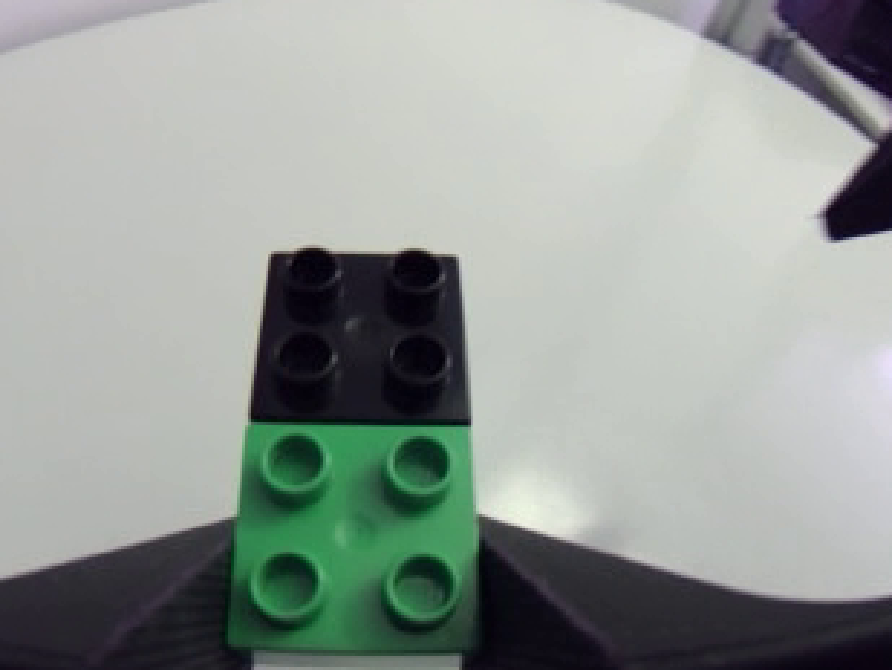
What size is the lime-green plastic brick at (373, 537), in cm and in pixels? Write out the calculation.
Physical size: about 3.3 cm
Edges: (235, 537), (477, 537)
Apparent size = 477 - 235 = 242 px
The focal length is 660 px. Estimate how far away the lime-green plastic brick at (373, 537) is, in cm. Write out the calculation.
Depth = focal length * physical size / apparent size = 660 * 3.3 / 242 = 9.0 cm
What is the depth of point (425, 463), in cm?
9.3
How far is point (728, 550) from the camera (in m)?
0.216
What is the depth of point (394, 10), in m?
0.487
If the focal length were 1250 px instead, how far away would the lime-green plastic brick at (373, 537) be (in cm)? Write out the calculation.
Depth = focal length * physical size / apparent size = 1250 * 3.3 / 242 = 17.0 cm
